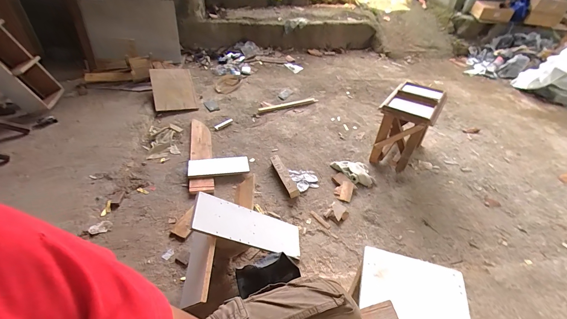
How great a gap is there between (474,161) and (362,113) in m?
0.672

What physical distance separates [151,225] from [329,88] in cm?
144.2

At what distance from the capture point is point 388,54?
95.21 inches

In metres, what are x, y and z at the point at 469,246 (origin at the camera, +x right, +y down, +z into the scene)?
(0.691, 0.326, 0.997)

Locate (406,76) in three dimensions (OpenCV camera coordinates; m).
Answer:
(1.016, -0.692, 2.221)

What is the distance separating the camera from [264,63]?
7.179ft

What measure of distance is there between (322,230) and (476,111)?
58.70 inches

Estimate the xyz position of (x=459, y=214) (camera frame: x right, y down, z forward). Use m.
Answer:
(0.732, 0.229, 1.113)

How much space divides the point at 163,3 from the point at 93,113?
126.2 centimetres

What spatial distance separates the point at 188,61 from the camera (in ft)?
7.152

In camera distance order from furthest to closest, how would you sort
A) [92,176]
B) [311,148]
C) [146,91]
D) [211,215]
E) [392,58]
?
[392,58] > [146,91] > [311,148] > [92,176] > [211,215]

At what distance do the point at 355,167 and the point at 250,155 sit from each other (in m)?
0.511

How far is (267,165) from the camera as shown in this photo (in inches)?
51.17

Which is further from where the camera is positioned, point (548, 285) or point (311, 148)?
point (311, 148)

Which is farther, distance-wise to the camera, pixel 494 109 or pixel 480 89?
pixel 480 89

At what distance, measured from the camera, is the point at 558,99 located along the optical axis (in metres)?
1.884

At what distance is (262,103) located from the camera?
172.1 centimetres

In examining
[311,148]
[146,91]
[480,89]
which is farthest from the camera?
[480,89]

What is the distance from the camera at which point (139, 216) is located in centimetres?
102.9

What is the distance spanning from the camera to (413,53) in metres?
2.399

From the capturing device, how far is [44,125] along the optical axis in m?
1.384

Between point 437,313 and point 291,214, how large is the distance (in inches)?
23.90
